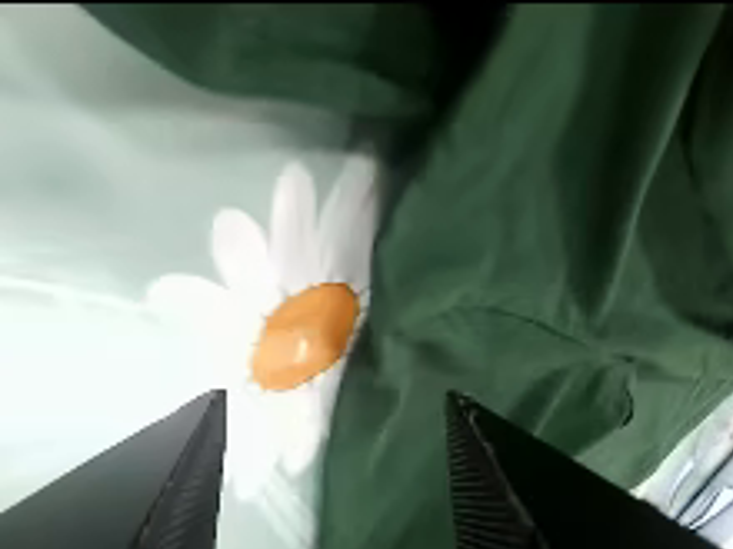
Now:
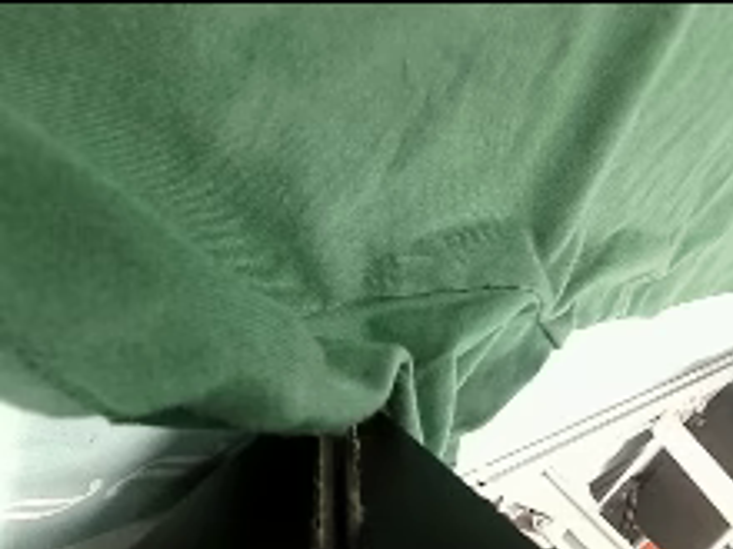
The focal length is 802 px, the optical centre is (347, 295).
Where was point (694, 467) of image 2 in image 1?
out of view
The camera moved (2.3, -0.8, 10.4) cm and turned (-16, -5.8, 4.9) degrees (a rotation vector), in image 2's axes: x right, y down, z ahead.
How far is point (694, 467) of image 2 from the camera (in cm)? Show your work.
Same point in image 1: out of view, so can't triangulate
Estimated depth ≈ 50.6 cm
